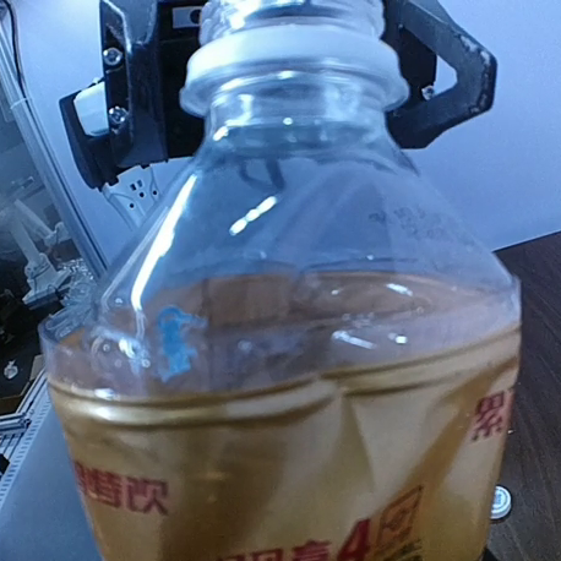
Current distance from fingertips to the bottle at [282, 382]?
The bottle at [282, 382] is 63 mm away.
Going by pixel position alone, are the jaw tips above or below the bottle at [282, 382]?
In the photo, the jaw tips are below the bottle at [282, 382].
